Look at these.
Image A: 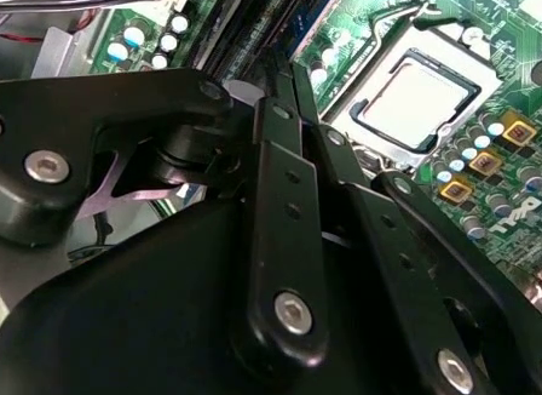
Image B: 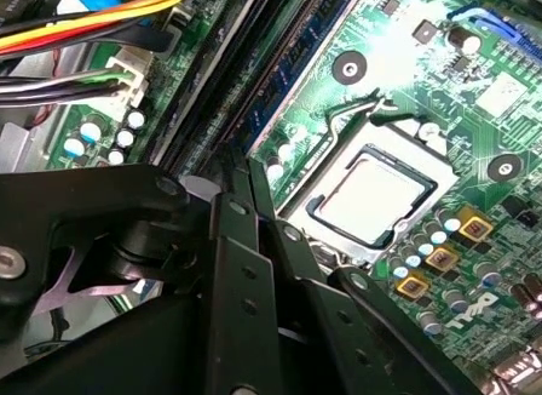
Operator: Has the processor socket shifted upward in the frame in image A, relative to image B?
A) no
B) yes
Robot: B
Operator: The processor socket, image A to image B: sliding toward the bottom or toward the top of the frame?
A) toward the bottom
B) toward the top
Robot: A
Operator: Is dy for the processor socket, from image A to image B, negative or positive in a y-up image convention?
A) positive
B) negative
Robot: B
